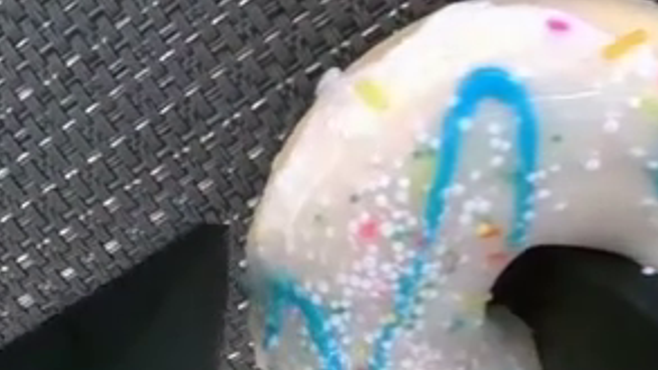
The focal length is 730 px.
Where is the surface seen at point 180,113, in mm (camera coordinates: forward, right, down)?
(118, -24, -12)

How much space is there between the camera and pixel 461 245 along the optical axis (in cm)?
9.0

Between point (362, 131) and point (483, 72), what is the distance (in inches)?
0.62

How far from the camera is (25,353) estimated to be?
0.067 m

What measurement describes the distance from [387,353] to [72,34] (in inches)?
2.71

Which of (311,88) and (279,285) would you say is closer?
(279,285)

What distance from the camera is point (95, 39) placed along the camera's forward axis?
0.114 meters

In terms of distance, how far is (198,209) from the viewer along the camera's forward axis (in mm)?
124

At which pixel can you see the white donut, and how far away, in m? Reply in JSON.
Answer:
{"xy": [432, 261], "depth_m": 0.091}

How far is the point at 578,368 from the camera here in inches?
3.55

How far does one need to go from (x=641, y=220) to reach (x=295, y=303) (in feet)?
0.142

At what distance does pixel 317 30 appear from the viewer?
0.365ft

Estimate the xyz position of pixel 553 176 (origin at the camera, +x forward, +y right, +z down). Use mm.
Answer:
(87, 27, -1)

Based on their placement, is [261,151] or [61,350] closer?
[61,350]

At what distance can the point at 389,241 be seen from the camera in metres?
0.090

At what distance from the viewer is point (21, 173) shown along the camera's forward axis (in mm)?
124

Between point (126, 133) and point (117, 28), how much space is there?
18 millimetres

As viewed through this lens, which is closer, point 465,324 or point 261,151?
point 465,324
